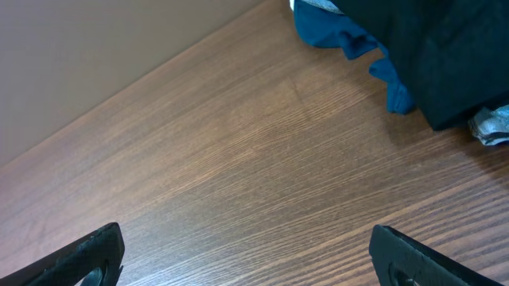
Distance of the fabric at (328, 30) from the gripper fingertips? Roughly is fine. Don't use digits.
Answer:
Thirteen inches
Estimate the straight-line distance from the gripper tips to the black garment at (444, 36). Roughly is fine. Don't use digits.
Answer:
Eight inches
